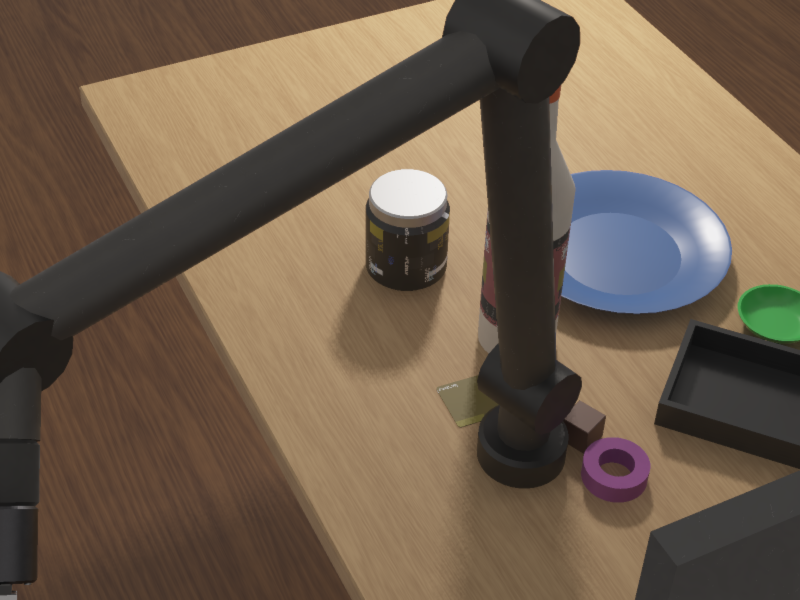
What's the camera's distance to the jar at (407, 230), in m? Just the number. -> 1.33
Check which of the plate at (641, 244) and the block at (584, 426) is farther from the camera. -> plate
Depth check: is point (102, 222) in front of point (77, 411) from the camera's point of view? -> no
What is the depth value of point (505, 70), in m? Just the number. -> 0.86
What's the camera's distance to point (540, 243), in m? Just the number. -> 1.01
